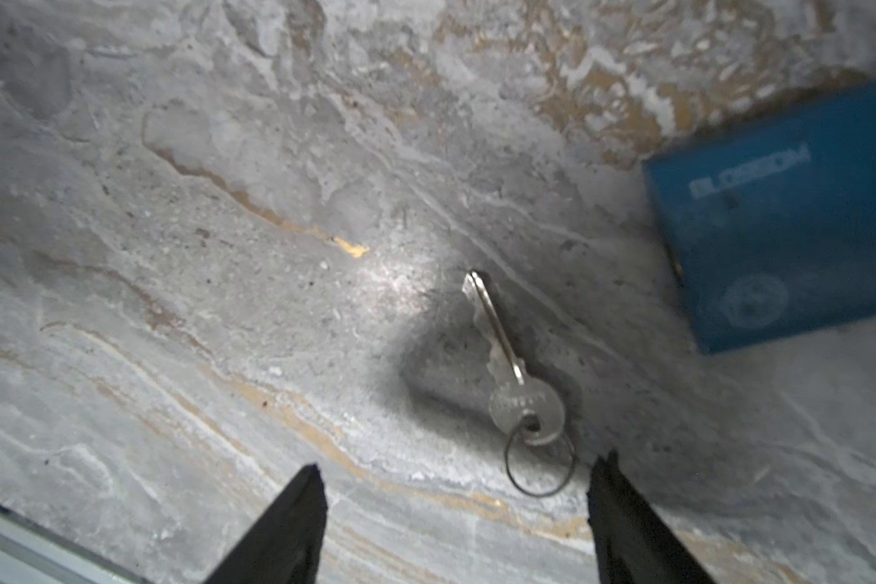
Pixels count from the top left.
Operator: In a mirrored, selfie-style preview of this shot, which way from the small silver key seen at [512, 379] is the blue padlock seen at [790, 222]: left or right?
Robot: Left.
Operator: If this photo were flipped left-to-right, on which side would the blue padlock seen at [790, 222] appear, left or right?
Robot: Left.
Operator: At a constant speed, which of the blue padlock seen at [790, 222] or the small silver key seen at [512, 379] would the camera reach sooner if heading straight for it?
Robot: The blue padlock.
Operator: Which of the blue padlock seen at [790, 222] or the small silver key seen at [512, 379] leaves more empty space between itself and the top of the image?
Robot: The small silver key.
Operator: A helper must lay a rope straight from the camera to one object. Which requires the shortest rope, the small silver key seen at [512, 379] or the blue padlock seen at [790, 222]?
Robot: The blue padlock.
